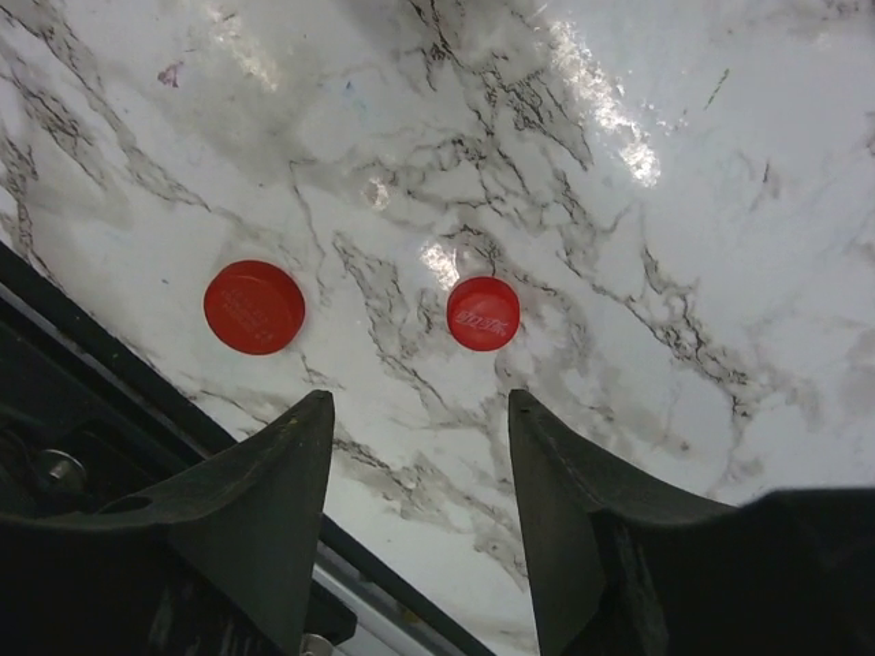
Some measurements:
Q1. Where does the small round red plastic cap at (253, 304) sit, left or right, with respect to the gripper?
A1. left

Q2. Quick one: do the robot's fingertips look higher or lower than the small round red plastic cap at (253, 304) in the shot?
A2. lower

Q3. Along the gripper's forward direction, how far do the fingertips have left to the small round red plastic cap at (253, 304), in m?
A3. 0.069 m

